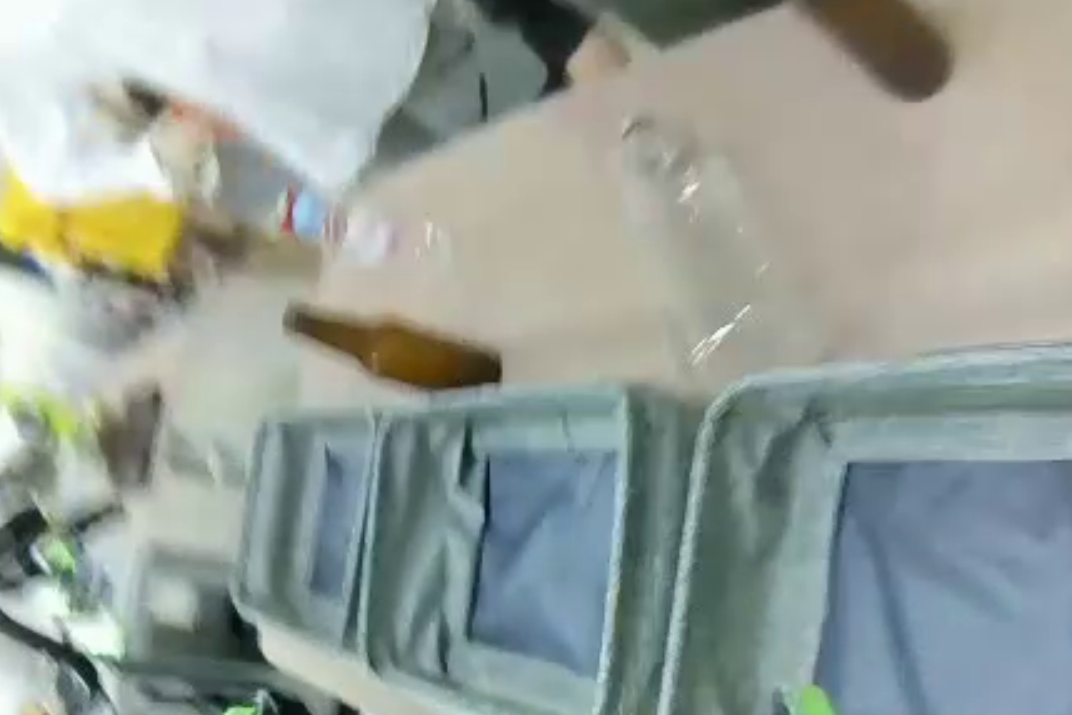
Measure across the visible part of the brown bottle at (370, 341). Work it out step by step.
Actual size ≈ 18.3 cm
Opposite edges: (285, 313), (489, 381)
Size in pixels = √((489 - 285)² + (381 - 313)²) = 215 px
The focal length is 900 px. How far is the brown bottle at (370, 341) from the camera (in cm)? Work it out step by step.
Depth = focal length · actual size / size in pixels = 900 · 18.3 / 215 = 76.6 cm
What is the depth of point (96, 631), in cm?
221.6
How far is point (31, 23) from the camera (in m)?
1.02
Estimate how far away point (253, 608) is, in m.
0.95
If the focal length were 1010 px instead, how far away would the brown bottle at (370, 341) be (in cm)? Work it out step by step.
Depth = focal length · actual size / size in pixels = 1010 · 18.3 / 215 = 86.0 cm
